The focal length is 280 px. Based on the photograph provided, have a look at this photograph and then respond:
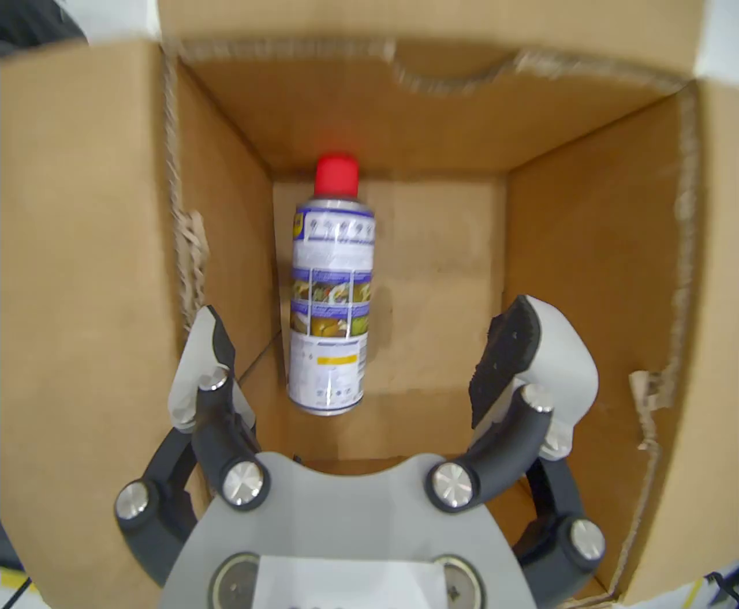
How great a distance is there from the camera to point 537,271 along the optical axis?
8.86 inches

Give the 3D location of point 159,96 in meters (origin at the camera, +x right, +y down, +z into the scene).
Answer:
(-0.075, -0.071, 0.094)

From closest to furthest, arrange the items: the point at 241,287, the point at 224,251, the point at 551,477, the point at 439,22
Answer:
the point at 551,477 → the point at 439,22 → the point at 224,251 → the point at 241,287

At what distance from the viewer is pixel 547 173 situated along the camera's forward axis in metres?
0.204

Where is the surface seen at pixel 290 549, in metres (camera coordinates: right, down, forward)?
(-0.014, 0.048, 0.048)

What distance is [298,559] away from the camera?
0.148ft

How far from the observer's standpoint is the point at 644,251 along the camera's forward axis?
13.7cm

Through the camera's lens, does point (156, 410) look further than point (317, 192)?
No

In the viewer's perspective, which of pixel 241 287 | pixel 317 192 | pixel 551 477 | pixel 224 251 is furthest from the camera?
pixel 317 192

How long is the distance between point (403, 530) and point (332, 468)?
26.1 centimetres

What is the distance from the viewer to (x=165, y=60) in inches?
3.68

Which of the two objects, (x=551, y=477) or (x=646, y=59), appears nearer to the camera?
(x=551, y=477)

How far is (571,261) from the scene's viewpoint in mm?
188

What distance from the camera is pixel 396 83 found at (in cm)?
11.7

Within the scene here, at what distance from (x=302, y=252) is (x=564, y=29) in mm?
174

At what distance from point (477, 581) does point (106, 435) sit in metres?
0.141

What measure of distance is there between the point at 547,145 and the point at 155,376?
262mm

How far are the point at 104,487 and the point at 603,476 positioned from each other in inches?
10.93

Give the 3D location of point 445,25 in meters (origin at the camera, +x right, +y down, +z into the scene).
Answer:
(0.029, -0.098, 0.095)

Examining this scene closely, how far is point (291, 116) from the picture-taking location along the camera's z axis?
0.468ft

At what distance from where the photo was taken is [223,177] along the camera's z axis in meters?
0.137
